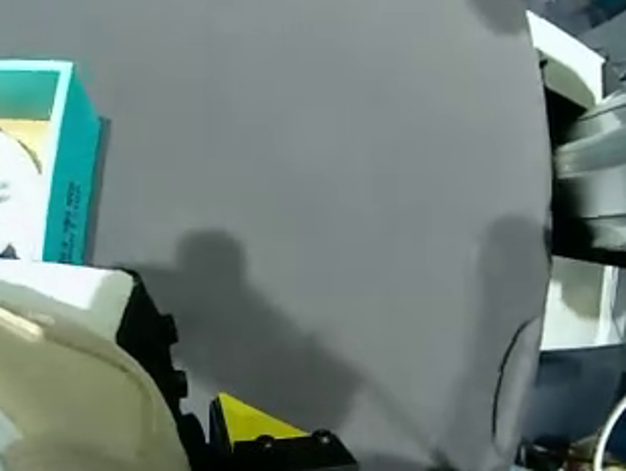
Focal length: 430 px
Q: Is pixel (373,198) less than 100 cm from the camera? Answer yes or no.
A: Yes.
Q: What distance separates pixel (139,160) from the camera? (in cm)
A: 39.3 cm.
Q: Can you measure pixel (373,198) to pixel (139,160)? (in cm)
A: 25.3 cm.
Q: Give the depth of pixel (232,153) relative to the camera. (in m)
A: 0.424 m.
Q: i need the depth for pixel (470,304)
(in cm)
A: 51.1 cm.
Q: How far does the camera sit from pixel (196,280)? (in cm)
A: 40.6 cm.
